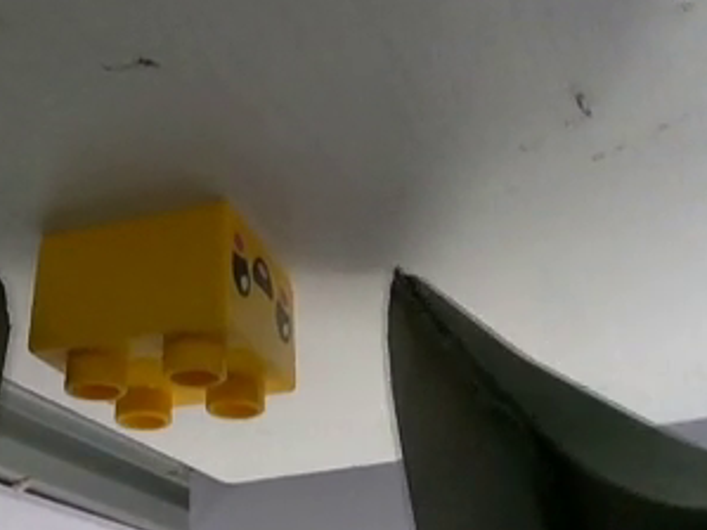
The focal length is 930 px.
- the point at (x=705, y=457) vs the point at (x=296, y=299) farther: The point at (x=296, y=299).
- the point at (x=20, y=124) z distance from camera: 115 millimetres.
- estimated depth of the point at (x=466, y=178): 135 millimetres.
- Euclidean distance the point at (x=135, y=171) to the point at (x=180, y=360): 27 millimetres.
